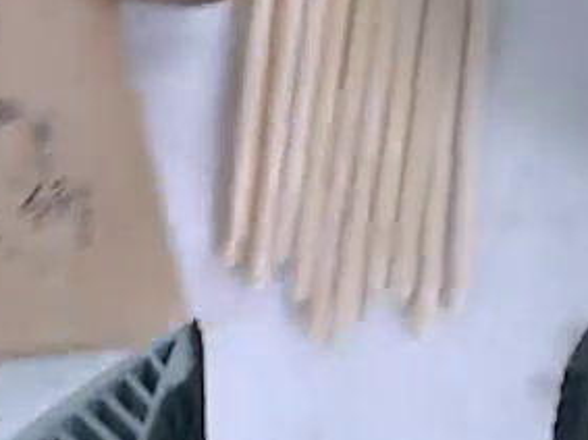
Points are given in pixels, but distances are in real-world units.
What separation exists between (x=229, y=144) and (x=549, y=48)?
7.8 cm

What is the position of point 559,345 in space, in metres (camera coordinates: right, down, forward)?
(0.062, 0.029, 0.226)

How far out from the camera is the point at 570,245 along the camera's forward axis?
0.735 feet

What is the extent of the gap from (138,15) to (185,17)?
1.2 cm

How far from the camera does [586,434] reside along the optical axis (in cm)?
10.9

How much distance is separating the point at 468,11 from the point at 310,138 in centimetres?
4.7

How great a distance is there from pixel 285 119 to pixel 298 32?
2.1 centimetres

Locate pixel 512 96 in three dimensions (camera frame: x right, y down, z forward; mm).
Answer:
(51, -29, 222)

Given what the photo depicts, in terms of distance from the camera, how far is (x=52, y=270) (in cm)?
17.3

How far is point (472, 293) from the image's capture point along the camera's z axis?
0.737 feet

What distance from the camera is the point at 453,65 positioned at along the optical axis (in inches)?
8.69

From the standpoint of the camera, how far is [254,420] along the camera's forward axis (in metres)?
0.229

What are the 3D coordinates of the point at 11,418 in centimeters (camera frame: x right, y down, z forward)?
(-7.0, 4.9, 23.4)

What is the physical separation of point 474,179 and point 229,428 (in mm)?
83

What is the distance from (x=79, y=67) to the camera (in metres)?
0.183

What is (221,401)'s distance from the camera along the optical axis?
22.9cm

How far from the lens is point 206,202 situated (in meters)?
0.225
